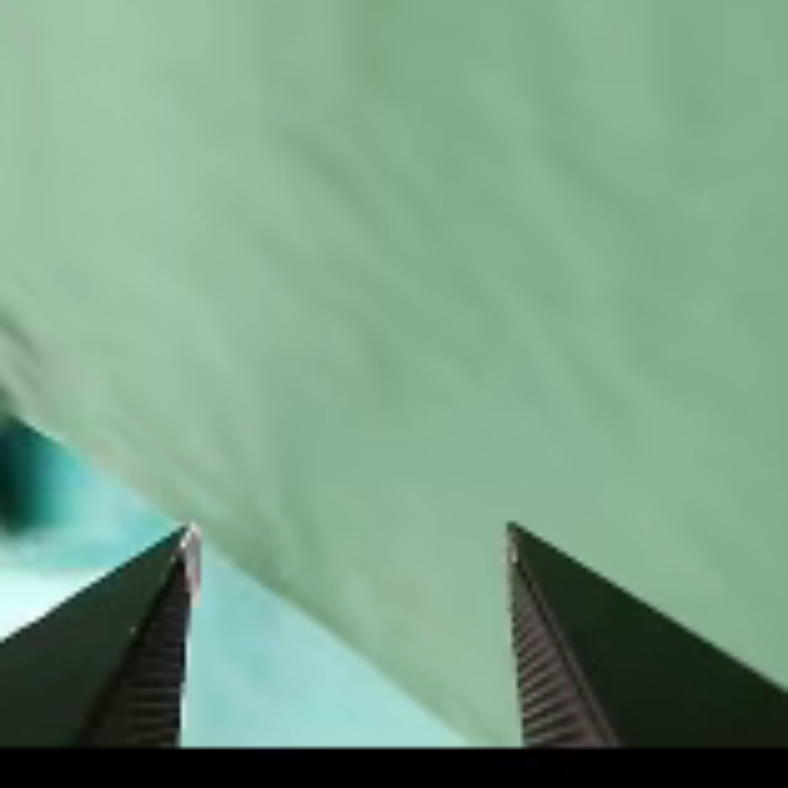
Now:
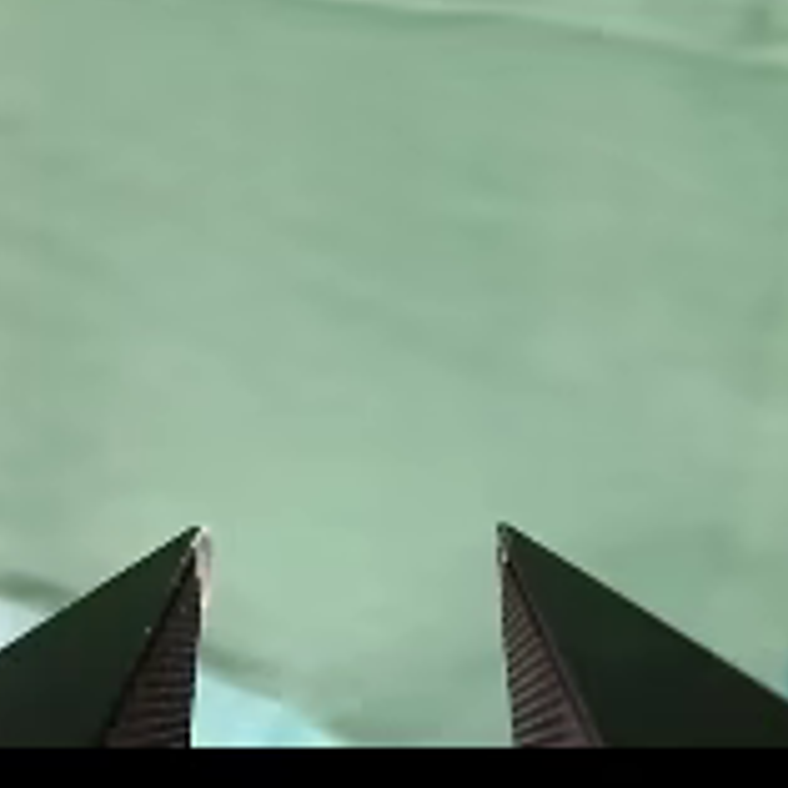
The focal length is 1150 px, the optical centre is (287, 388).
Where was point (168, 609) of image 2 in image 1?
on the gripper
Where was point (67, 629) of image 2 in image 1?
on the gripper
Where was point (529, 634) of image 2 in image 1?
on the gripper
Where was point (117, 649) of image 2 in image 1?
on the gripper
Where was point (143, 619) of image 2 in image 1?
on the gripper
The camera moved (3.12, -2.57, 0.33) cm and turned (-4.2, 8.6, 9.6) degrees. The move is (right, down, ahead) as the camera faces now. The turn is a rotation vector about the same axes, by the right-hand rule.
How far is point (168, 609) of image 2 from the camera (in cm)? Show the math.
Same point in image 1: it moves with the camera, so can't triangulate
Depth by eye ≈ 14.2 cm
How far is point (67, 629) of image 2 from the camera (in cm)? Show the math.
Same point in image 1: it moves with the camera, so can't triangulate
Depth by eye ≈ 13.0 cm
